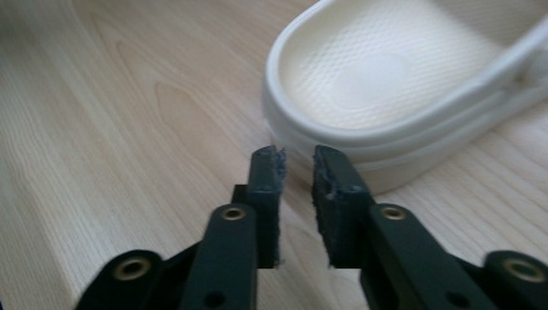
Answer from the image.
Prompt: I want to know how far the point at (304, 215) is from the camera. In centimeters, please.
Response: Approximately 13.7 cm.

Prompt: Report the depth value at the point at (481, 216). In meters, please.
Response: Maybe 0.127 m.

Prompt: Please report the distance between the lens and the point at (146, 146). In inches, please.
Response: Looks like 6.6 in.

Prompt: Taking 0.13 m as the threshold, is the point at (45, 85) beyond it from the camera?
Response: yes

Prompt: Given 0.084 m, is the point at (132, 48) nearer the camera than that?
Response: no

